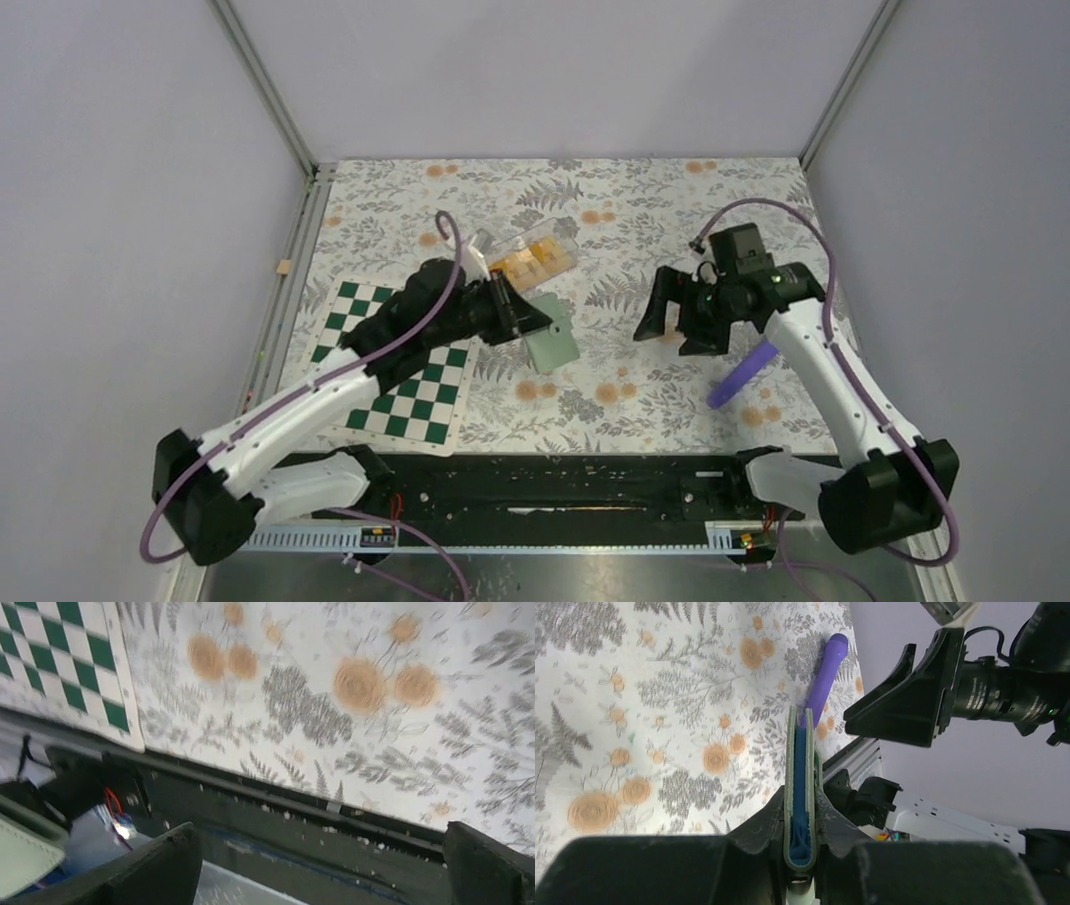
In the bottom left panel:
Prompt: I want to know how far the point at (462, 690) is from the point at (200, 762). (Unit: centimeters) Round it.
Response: roughly 28 centimeters

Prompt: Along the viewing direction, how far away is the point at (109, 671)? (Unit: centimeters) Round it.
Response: The depth is 48 centimeters.

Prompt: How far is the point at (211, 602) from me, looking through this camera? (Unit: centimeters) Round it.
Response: The depth is 35 centimeters.

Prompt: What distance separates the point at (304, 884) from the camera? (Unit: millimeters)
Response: Approximately 450 millimeters.

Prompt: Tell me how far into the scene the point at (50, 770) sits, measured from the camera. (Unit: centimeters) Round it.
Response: Depth: 70 centimeters.

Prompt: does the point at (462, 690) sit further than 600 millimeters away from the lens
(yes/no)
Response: no

